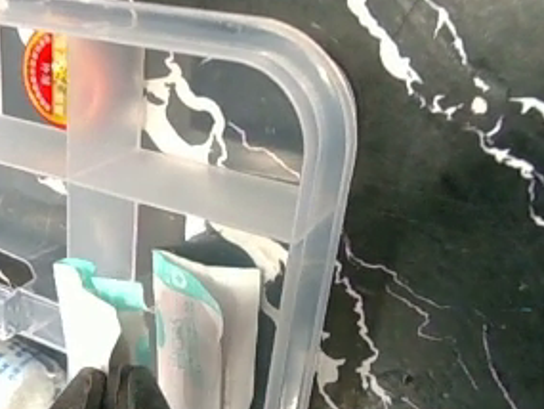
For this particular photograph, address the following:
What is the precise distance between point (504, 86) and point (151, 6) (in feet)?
0.219

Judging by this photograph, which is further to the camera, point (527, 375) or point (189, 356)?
point (189, 356)

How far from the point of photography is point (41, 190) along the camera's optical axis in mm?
202

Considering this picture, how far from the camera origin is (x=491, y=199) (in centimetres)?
15.3

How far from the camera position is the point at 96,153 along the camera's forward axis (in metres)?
0.166

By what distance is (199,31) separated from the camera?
0.139 m

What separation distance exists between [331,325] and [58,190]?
0.082 metres

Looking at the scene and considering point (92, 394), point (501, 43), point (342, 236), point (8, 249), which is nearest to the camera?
point (92, 394)

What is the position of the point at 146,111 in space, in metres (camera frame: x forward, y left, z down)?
(0.180, 0.030, -0.022)

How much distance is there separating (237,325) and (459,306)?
50mm

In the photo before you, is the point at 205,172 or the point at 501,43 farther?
the point at 205,172

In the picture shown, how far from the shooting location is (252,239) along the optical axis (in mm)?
177

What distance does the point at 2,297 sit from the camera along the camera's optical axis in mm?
182

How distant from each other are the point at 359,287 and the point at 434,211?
0.079 feet

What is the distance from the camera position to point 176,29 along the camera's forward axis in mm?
141

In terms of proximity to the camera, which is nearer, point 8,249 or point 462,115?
point 462,115

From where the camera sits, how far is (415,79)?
15.2 centimetres

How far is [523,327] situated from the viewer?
6.18 inches

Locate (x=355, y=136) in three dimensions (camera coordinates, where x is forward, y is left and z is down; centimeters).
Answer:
(15.9, -1.6, -1.3)

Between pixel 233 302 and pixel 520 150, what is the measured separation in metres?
0.069

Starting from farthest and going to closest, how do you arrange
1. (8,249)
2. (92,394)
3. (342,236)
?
(8,249), (342,236), (92,394)

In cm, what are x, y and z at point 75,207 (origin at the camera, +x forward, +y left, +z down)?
(16.9, 4.5, 0.0)

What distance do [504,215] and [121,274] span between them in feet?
0.301
